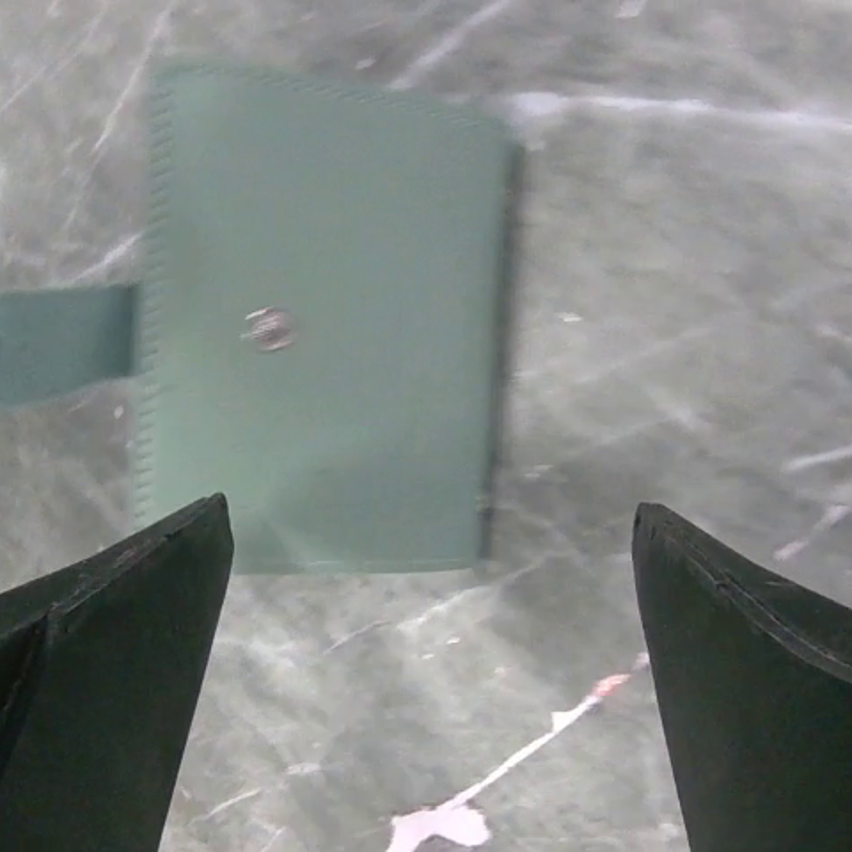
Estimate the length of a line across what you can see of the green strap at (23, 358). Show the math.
True size ≈ 2.0 cm
Endpoints: (23, 291), (23, 403)
Size in pixels = 403 - 291 = 112 px
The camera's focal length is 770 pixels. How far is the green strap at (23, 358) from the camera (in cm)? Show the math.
Distance from the camera = focal length × true size / size in pixels = 770 × 2.0 / 112 = 13.8 cm
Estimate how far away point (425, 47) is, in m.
0.19
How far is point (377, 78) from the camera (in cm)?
19.6
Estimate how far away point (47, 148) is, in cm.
24.1
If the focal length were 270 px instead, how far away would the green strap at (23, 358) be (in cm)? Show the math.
Distance from the camera = focal length × true size / size in pixels = 270 × 2.0 / 112 = 4.8 cm
